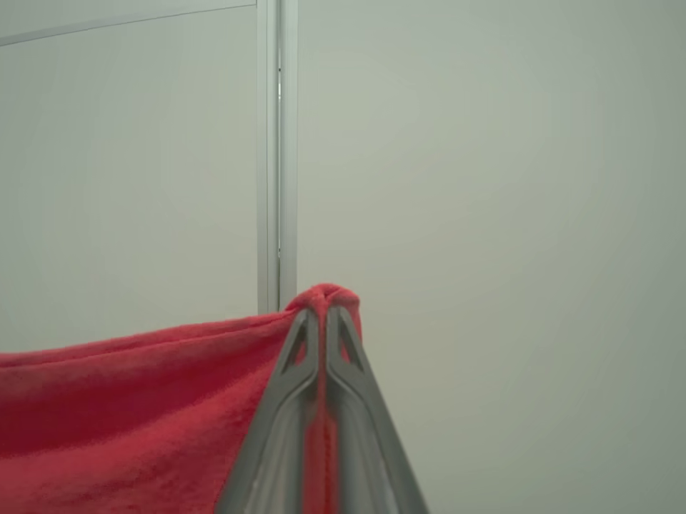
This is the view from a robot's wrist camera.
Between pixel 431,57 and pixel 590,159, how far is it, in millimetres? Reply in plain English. The Euclidean distance from pixel 590,159 to pixel 431,57 measures 284 mm.
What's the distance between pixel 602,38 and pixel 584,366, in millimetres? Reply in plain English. Measured point to point, pixel 602,38 and pixel 584,366 are 482 mm apart.
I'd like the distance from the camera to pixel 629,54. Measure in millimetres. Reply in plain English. Along the camera's viewing axis, pixel 629,54 is 544 mm out.
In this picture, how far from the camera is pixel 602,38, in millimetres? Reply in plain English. Pixel 602,38 lies at roughly 550 mm from the camera.
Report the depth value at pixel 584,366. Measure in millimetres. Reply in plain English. The camera is separated from pixel 584,366 by 534 mm.
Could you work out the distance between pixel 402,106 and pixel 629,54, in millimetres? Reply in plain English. The distance separating pixel 402,106 and pixel 629,54 is roughly 327 mm.
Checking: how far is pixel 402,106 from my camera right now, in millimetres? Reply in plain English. Pixel 402,106 sits 591 mm from the camera.
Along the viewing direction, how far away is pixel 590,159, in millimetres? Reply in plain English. The distance from the camera to pixel 590,159 is 546 mm.
